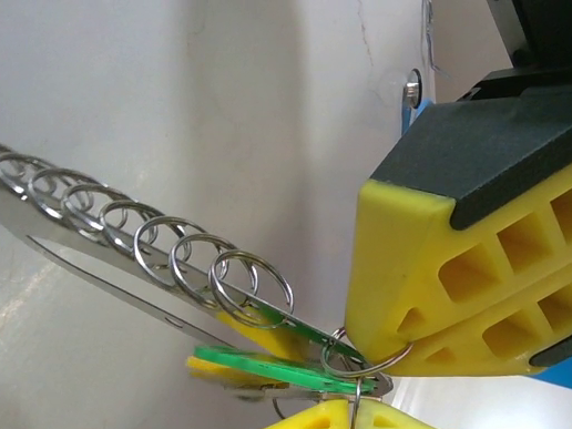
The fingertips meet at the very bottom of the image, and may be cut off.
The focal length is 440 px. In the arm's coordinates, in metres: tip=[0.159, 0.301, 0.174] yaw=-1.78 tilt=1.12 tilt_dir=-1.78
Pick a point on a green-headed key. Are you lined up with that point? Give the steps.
Green-headed key: pixel (259, 364)
Spot straight below the gripper: (285, 397)
Error right in the picture ≈ 0.003 m
Error up in the picture ≈ 0.004 m
Picture right, in the arm's axes = (cos(yaw), sin(yaw)) = (cos(-1.78), sin(-1.78)) = (-0.208, -0.978)
Picture up, in the arm's axes = (-sin(yaw), cos(yaw)) = (0.978, -0.208)
Move = error right × picture right + error up × picture up = 0.003 × (-0.208, -0.978) + 0.004 × (0.978, -0.208) = (0.003, -0.004) m
Target = tip + move = (0.159, 0.301) + (0.003, -0.004) = (0.162, 0.297) m
Distance to move = √(0.003² + (-0.004)²) = 0.005 m
Lined up (within 0.02 m)? 0.005 < 0.02, so yes
